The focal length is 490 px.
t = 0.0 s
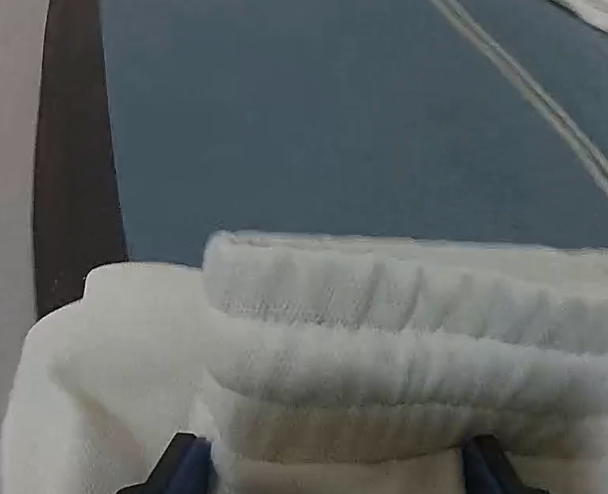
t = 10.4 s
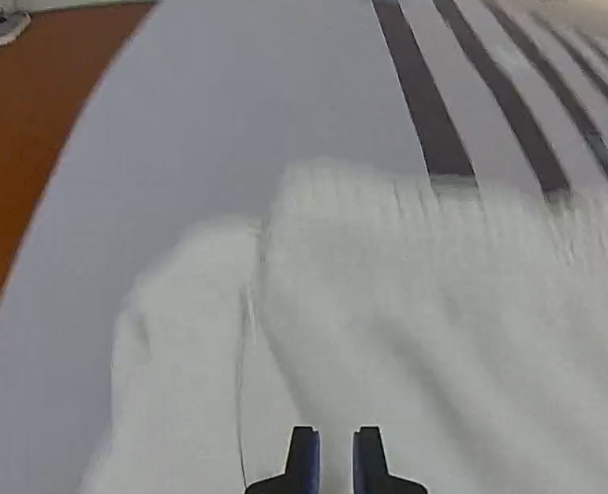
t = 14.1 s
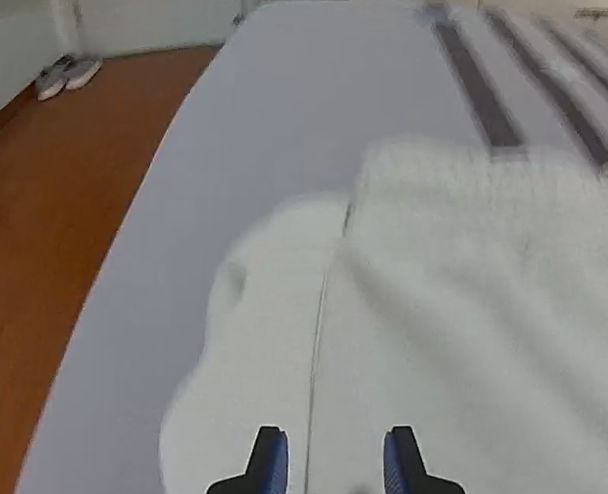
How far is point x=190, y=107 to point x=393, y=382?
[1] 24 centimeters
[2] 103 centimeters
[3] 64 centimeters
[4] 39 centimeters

4

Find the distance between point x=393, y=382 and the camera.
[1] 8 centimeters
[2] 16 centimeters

2

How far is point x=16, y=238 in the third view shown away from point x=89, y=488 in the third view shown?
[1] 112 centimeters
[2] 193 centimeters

1

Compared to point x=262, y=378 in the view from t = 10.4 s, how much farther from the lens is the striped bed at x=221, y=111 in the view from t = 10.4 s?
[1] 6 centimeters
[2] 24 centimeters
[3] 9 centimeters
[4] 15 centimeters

2

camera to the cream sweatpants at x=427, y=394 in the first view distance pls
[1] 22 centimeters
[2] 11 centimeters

2

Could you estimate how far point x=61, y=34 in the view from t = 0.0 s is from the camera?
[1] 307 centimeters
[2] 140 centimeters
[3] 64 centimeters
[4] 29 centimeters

4

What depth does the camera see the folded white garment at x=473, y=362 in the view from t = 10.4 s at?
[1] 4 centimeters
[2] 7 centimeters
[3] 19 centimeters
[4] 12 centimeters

3

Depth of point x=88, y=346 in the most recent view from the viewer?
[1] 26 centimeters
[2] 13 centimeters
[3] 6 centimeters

1

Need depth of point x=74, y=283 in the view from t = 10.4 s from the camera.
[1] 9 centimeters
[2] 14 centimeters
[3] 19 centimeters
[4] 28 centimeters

4

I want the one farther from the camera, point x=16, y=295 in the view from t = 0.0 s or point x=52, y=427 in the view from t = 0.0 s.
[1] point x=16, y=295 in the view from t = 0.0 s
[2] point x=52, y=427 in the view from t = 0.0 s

1

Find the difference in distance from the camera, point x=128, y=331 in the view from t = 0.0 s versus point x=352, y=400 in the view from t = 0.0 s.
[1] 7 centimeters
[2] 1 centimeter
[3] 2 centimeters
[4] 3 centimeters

4

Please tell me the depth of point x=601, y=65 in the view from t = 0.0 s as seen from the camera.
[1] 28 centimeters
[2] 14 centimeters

1

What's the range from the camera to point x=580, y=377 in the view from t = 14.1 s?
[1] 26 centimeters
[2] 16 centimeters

2

